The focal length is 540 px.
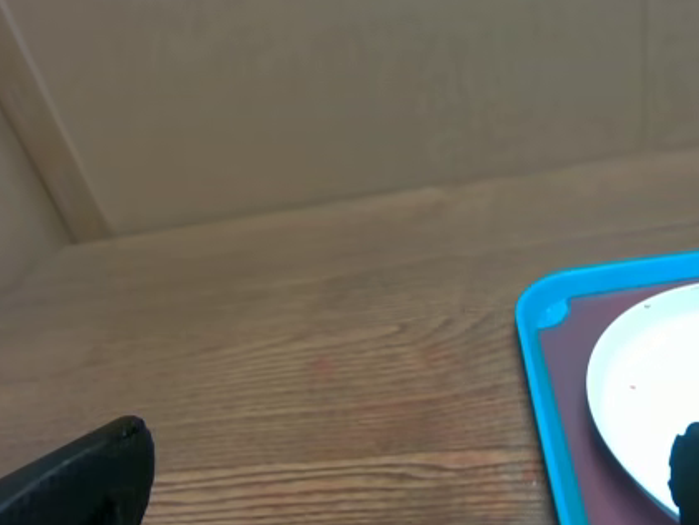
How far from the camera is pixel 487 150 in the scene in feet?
1.923

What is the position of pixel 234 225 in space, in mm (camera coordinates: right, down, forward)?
(-132, -44, 655)

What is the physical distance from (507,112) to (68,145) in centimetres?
51.4

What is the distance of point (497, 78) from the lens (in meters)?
0.547

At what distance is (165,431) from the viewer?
0.376m

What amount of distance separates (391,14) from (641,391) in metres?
0.427

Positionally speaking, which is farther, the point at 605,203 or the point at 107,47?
the point at 107,47

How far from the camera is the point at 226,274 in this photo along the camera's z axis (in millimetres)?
553

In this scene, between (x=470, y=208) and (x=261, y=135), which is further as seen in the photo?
(x=261, y=135)

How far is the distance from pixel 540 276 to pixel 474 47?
0.265 m

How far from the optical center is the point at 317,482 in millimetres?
302

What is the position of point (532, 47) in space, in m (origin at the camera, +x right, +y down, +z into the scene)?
(0.186, -0.218, 0.525)

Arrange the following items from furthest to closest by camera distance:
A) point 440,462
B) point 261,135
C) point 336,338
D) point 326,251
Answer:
1. point 261,135
2. point 326,251
3. point 336,338
4. point 440,462

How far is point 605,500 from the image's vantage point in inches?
9.46

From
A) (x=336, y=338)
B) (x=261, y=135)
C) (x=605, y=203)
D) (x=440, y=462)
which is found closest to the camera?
(x=440, y=462)

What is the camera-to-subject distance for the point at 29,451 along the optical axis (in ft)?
1.303

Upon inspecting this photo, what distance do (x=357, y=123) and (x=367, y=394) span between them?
344 mm

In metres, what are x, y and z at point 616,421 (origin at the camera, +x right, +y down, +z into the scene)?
(0.141, 0.084, 0.270)

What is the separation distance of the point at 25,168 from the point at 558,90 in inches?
25.65

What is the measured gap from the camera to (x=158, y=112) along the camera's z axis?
2.085 ft

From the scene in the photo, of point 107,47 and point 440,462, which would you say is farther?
point 107,47

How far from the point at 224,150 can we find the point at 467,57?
0.294 meters

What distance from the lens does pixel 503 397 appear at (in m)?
0.315
